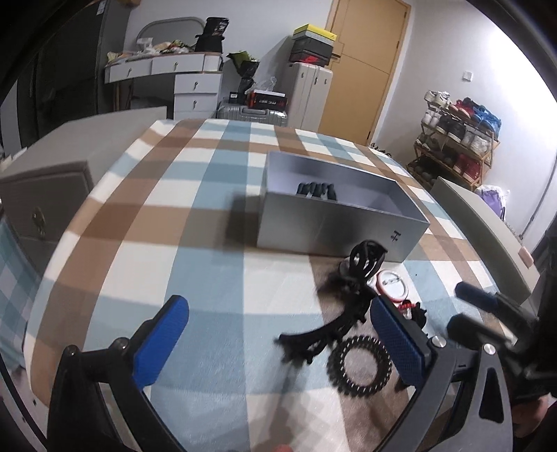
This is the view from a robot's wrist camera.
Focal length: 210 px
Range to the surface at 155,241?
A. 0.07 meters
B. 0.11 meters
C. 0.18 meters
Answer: C
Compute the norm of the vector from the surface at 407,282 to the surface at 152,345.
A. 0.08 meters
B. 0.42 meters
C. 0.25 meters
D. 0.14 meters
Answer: C
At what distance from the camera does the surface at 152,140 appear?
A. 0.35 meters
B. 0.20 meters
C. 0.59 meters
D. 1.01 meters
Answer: A
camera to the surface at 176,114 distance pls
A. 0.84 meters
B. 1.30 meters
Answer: B
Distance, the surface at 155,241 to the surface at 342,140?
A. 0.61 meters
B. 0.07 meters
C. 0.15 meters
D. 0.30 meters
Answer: A
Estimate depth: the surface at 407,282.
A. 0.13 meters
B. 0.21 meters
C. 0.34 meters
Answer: B
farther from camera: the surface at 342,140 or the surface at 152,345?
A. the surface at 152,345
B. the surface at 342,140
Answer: B
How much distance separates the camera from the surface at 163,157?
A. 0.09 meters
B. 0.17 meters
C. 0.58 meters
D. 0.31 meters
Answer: D
